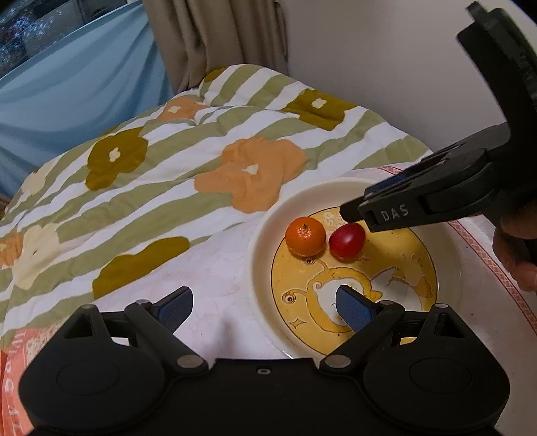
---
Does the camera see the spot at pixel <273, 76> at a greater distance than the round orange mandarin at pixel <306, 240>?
Yes
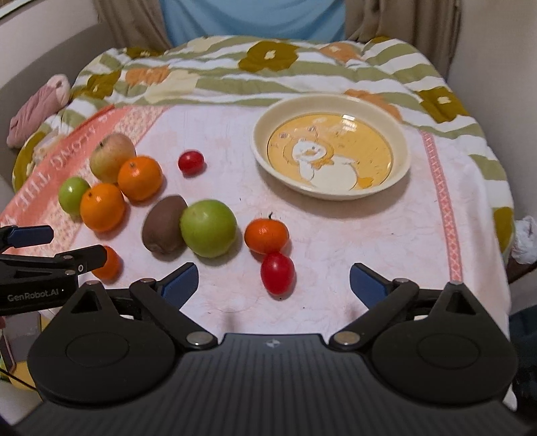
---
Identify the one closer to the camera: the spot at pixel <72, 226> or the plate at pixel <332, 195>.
The plate at pixel <332, 195>
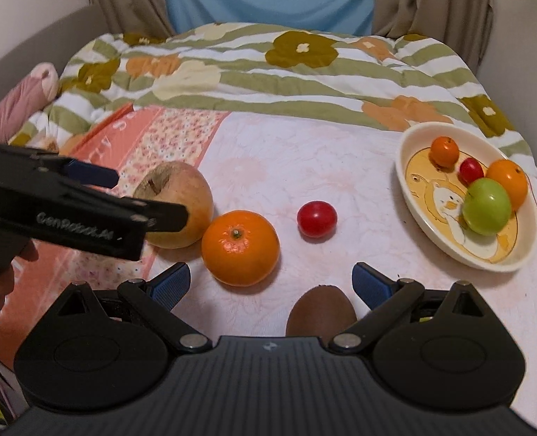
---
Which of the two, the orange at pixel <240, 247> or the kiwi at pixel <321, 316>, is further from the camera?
The orange
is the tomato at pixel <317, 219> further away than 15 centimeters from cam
Yes
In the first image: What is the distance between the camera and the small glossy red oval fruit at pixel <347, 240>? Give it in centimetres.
~21.9 centimeters
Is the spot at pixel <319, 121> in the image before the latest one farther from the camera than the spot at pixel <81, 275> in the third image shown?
Yes
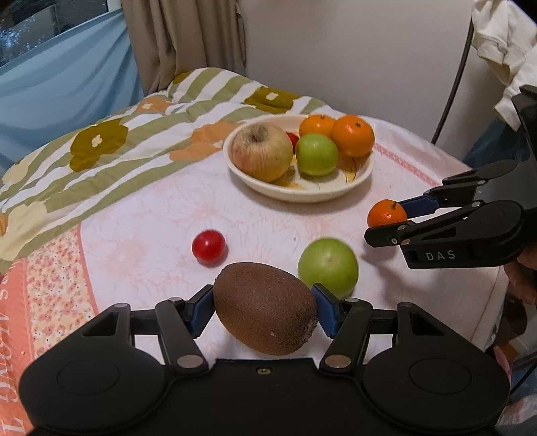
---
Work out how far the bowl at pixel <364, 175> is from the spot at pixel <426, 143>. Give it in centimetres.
~17.2 centimeters
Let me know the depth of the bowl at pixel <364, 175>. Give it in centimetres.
~27.6 centimeters
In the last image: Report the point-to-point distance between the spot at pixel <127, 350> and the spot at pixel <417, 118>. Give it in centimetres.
~107.1 centimeters
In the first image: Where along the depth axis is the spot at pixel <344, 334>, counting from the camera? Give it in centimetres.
~19.0 centimeters
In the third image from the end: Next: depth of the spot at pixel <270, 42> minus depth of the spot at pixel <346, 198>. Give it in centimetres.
~68.8 centimeters
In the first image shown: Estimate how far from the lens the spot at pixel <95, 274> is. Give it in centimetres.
~49.8 centimeters
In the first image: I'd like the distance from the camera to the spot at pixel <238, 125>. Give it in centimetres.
~69.9 centimeters
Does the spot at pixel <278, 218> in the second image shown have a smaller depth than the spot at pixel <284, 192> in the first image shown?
Yes
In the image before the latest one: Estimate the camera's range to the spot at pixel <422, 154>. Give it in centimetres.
~27.0 centimeters
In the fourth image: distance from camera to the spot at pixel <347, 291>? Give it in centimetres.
~19.5 centimeters
